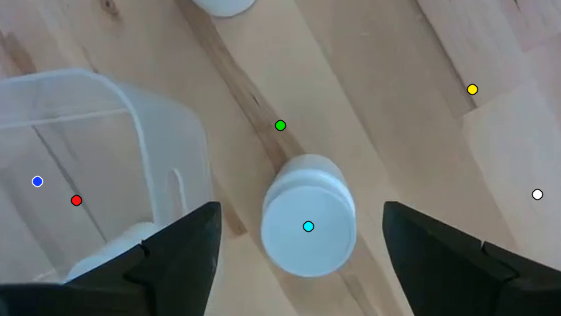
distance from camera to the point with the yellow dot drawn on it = 18.9 cm
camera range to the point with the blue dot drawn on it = 21.3 cm
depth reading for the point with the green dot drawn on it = 20.0 cm
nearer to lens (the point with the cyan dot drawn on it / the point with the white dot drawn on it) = The point with the cyan dot drawn on it
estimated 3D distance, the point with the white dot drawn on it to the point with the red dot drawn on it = 29.1 cm
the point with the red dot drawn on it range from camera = 21.2 cm
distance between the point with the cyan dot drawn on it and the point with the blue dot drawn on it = 19.0 cm
